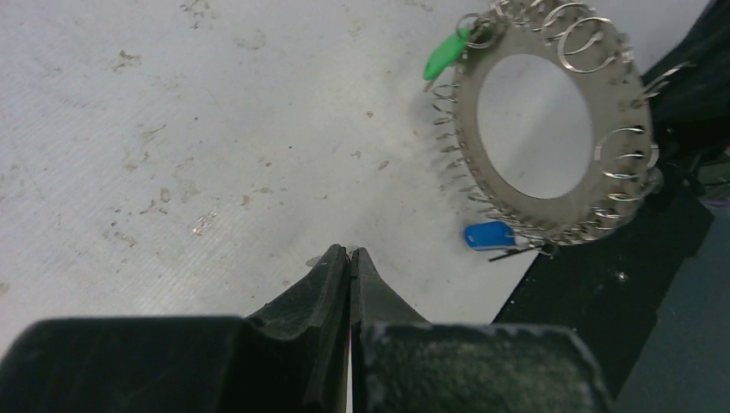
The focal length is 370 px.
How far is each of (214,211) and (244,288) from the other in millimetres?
60

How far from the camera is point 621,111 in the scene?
16.0 centimetres

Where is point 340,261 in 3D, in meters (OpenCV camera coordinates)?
(-0.007, 0.017, 0.124)

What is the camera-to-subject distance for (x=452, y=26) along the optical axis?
345 millimetres

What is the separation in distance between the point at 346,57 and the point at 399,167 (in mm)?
104

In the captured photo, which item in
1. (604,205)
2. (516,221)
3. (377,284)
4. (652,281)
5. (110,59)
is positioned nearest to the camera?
(377,284)

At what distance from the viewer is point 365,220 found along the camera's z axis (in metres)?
0.30

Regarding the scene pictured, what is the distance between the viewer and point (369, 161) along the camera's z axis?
30.7 cm

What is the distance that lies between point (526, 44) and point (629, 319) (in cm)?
29.7

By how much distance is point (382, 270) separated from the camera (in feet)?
0.97

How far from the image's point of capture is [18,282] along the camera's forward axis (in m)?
0.24

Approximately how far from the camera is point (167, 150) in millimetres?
270

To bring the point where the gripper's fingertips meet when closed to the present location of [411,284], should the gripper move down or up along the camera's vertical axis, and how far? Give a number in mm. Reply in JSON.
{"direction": "down", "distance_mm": 42}

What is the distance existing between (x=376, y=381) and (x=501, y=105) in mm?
358

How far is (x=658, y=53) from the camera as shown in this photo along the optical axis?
0.41m

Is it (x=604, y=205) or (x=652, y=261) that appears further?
(x=652, y=261)

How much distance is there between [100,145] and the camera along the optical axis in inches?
10.23

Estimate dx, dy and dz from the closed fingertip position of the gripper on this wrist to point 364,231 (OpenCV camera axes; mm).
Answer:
(6, -1, 148)

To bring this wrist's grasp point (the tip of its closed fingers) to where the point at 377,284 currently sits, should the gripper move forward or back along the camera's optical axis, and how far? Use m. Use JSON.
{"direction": "back", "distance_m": 0.049}

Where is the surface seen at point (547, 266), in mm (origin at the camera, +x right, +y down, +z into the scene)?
(166, 50, 333)

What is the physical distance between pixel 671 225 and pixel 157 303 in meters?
0.47

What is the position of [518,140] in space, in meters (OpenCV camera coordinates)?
(0.145, -0.066, 0.345)

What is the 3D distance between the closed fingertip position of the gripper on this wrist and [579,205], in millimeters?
128

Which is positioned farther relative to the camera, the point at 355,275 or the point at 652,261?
the point at 652,261

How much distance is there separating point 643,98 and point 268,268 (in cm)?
24.0

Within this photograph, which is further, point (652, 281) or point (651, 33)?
point (651, 33)

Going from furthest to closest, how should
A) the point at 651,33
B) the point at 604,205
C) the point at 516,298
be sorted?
the point at 651,33
the point at 516,298
the point at 604,205
